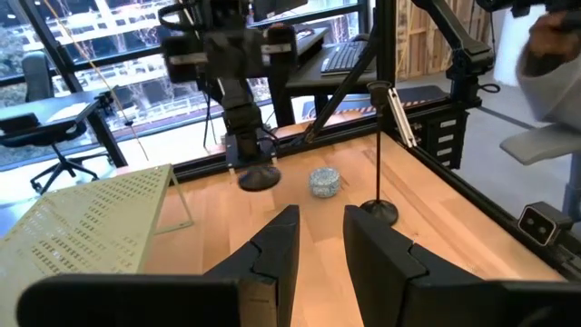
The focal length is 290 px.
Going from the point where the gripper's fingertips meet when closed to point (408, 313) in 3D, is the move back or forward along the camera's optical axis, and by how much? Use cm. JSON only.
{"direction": "back", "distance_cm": 5.1}

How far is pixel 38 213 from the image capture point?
44.5 cm

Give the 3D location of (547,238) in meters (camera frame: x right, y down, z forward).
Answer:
(0.345, 0.097, 0.394)

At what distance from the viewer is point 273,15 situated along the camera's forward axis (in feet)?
3.702

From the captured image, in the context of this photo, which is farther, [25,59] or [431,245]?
[25,59]

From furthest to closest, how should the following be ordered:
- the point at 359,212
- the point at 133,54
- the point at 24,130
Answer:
the point at 133,54, the point at 24,130, the point at 359,212

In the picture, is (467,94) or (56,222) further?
(467,94)

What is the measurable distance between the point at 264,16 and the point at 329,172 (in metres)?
0.755

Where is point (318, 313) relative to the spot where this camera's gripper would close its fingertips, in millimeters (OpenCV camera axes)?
(23, 175, 277)

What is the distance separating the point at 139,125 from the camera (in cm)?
319.6

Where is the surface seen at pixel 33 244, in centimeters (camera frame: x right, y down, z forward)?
(-34.3, 10.3, 38.4)

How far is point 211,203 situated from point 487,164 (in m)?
2.103

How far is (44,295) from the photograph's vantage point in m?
0.036

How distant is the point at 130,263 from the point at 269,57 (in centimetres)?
31.8

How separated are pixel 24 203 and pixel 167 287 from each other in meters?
3.306

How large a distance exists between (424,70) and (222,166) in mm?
3804

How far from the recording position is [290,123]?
3.800 ft

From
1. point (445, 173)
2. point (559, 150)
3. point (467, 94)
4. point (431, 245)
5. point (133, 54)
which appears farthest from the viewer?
point (133, 54)

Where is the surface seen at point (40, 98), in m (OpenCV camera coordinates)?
(-2.054, -0.553, 2.363)

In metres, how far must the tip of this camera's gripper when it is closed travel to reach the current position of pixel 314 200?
0.484

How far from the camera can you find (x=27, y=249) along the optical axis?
14.80 inches

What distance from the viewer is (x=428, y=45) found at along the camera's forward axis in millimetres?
3667

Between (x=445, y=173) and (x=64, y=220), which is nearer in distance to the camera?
(x=64, y=220)

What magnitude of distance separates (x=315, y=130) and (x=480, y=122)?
97.69 inches

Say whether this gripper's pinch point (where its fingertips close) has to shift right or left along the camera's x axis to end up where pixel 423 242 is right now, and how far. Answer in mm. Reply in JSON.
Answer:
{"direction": "right", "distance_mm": 195}

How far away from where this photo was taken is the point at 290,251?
7.2cm

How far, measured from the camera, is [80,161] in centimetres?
279.0
